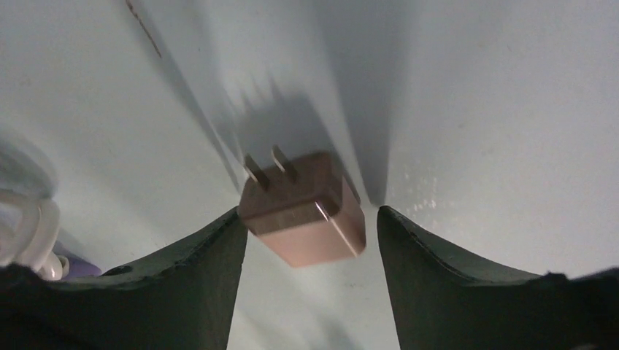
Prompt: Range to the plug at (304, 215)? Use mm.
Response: 118mm

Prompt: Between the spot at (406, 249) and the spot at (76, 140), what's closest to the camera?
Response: the spot at (406, 249)

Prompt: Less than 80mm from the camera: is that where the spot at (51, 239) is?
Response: no

